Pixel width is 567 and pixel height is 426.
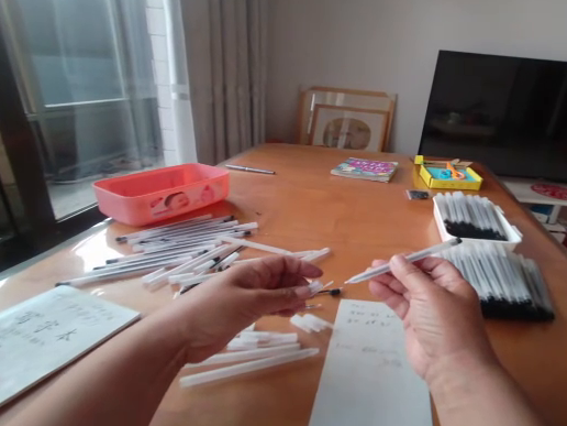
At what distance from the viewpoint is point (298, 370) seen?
38.9 cm

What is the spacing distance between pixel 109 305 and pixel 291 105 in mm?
1552

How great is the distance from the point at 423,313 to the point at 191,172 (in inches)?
26.46

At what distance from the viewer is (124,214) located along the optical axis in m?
0.697

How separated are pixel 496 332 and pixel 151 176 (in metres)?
0.703

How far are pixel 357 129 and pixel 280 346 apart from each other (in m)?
1.575

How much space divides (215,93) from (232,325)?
45.45 inches

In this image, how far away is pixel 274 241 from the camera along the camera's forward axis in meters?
0.635

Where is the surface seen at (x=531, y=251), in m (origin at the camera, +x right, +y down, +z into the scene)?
(0.424, 0.095, 0.543)

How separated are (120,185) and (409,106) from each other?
1338 mm

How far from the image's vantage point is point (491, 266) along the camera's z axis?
0.460 meters

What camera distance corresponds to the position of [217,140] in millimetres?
1370

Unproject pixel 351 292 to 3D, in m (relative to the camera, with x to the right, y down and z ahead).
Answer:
(0.093, 0.136, 0.486)

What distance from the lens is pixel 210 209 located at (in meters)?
0.764

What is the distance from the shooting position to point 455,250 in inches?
20.41

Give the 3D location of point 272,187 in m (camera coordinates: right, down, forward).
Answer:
(-0.023, -0.086, 0.879)

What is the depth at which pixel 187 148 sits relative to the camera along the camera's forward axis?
1.377 m

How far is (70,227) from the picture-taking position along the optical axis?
1.228m
